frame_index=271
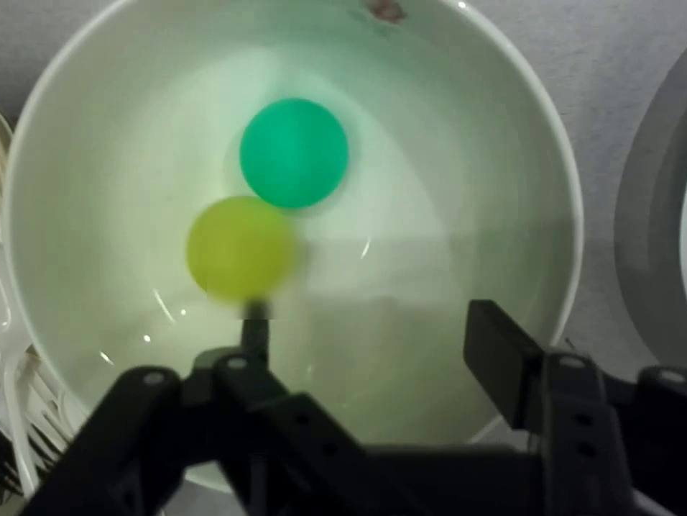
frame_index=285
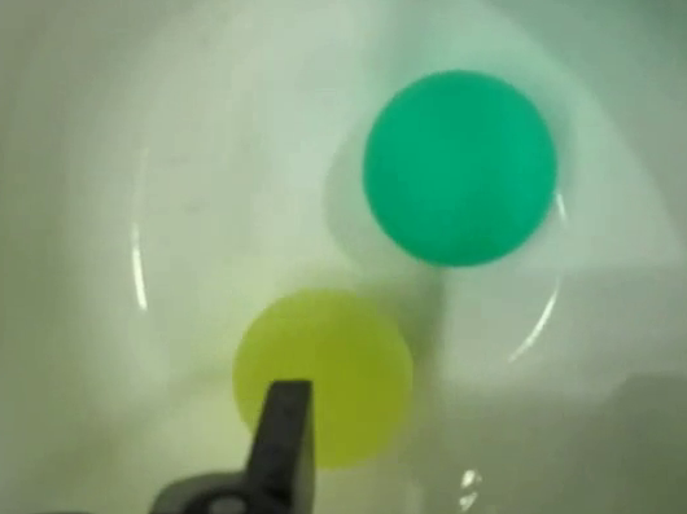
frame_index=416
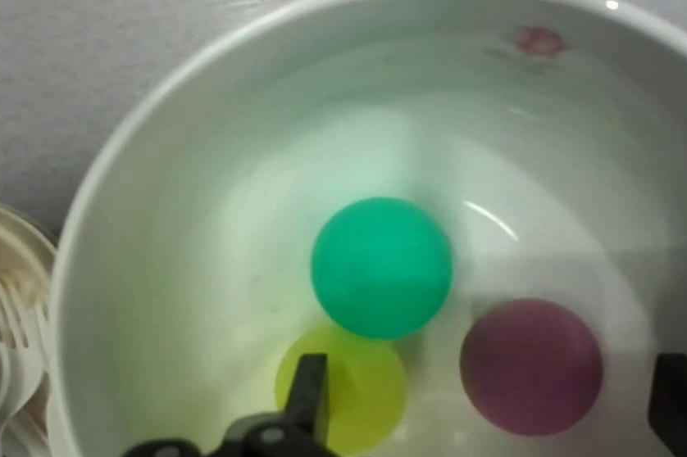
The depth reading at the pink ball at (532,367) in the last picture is 18.6 cm.
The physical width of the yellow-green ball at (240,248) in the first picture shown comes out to 4.6 cm.
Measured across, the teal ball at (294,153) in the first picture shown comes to 4.3 cm.
